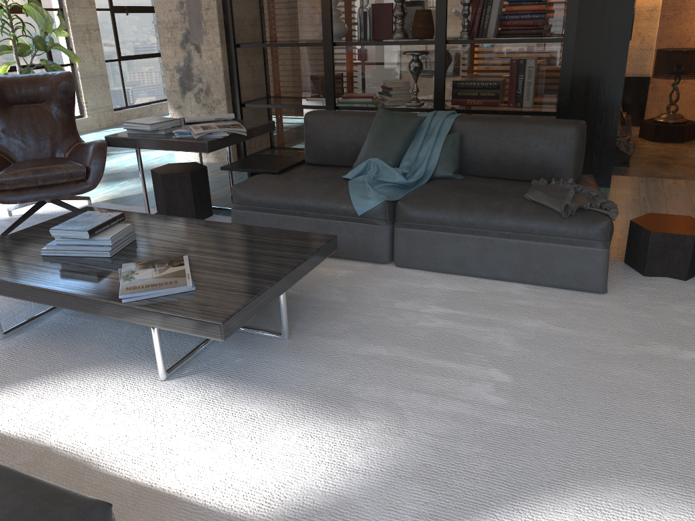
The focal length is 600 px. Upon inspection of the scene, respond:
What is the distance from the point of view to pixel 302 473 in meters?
1.73

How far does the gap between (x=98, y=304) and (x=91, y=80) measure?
21.1 feet

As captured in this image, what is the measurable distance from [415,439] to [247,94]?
454 centimetres

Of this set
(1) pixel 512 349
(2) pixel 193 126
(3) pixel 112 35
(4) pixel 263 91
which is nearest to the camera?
(1) pixel 512 349

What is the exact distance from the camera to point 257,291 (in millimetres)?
2162

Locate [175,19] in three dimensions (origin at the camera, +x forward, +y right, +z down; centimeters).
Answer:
(532, -152, -213)

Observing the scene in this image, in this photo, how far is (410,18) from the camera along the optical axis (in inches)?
201

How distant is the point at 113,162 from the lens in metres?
5.84

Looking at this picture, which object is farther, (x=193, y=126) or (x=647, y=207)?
(x=647, y=207)

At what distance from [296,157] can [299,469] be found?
2.54m

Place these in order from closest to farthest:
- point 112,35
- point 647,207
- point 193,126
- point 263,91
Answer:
point 193,126 < point 647,207 < point 263,91 < point 112,35

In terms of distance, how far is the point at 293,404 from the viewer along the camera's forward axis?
6.72 ft

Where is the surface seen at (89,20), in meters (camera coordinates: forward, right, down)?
(7.47, -3.21, -2.99)

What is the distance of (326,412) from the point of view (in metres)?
2.00

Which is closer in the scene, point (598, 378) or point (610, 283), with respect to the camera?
point (598, 378)

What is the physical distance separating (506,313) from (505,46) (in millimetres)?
3140

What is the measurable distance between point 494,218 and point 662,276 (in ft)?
2.85

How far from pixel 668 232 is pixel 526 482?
1713 millimetres

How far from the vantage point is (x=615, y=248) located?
130 inches

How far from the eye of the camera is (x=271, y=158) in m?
3.92

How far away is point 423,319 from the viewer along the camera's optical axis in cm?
259

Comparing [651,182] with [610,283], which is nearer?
[610,283]

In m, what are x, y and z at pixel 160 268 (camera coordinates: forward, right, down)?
(2.33, -0.72, 0.03)
